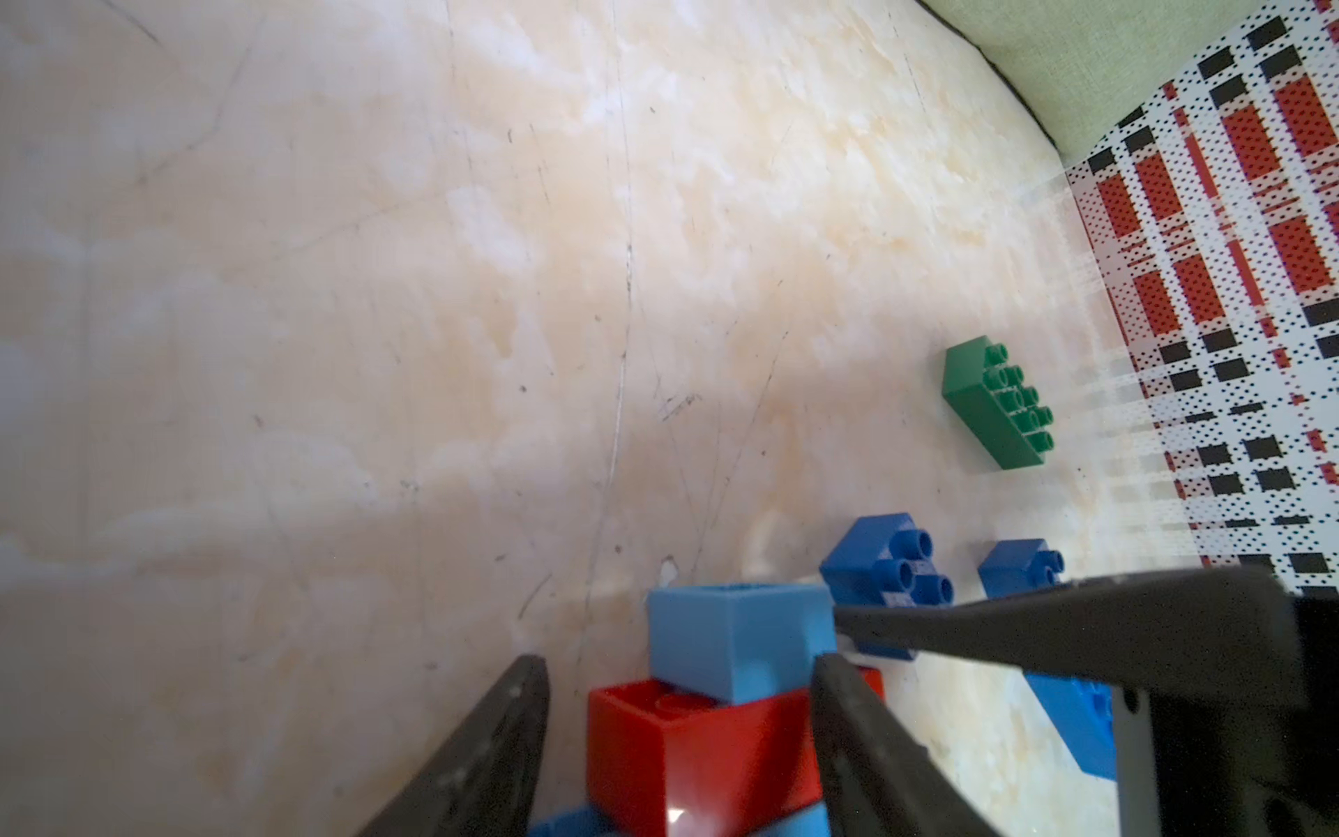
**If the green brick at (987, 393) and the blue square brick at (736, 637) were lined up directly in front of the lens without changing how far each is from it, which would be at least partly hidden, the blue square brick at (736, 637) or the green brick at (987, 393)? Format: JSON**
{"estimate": "the green brick"}

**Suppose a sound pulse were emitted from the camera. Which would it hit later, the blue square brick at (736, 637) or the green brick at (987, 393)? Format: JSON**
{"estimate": "the green brick"}

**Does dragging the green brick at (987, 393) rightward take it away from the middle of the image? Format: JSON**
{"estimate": "yes"}

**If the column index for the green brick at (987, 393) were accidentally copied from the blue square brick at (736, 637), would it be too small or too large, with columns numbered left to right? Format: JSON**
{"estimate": "too small"}

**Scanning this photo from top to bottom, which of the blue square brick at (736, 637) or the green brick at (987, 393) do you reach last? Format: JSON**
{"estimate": "the blue square brick"}

